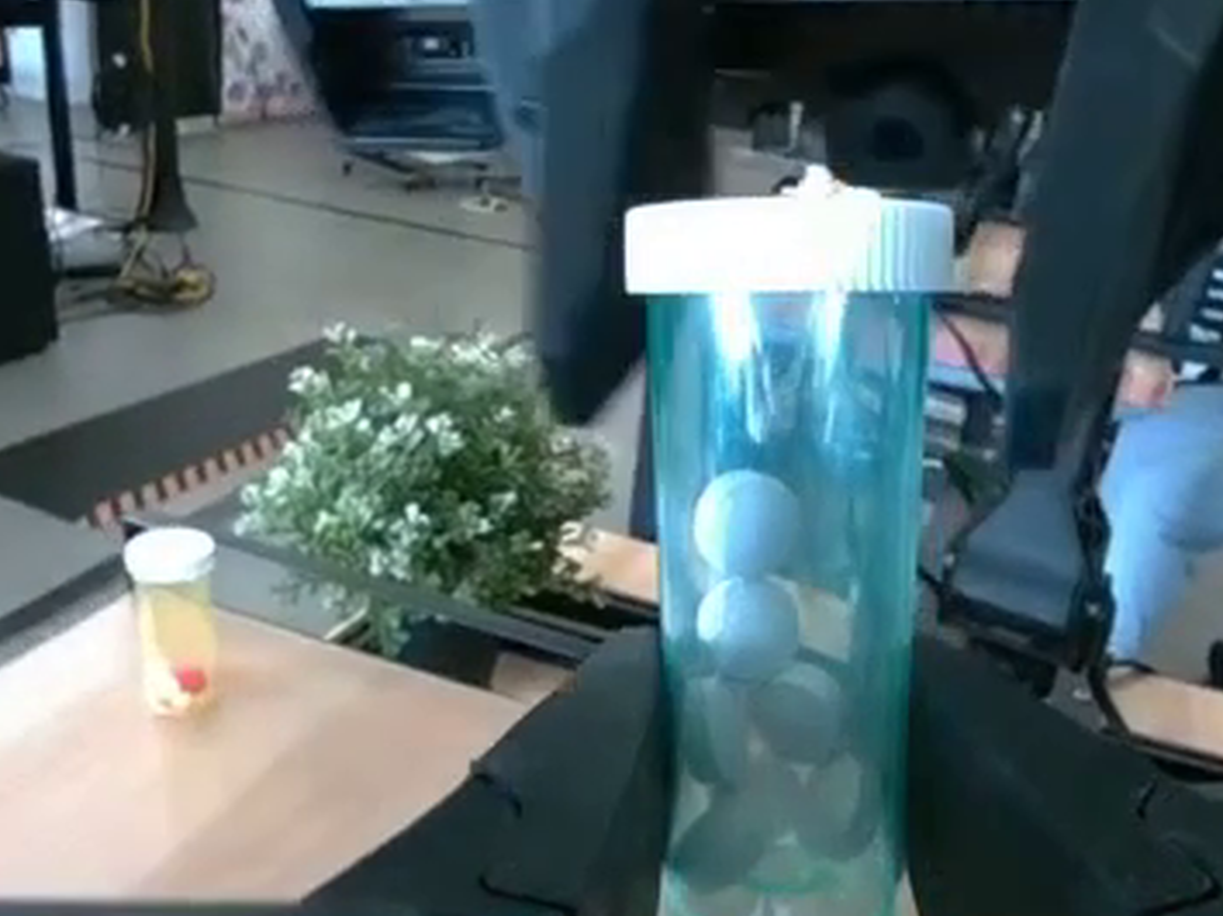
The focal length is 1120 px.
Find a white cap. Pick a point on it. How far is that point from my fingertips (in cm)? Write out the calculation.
Where the fingertips would meet: at (798, 688), depth ~ 11.0 cm
White cap: at (813, 240), depth ~ 8.6 cm
Ahead = object depth - fingertip depth = 8.6 - 11.0 = -2.4 cm
Right of the fingertips ~ -0.1 cm
Down from the fingertips ~ -3.8 cm
Total distance = sqrt(ahead**2 + right**2 + down**2) = sqrt((-2.4)**2 + (-0.1)**2 + (-3.8)**2) = 4.5 cm
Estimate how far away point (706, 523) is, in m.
0.093
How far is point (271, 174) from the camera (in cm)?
575.6
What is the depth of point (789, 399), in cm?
8.8
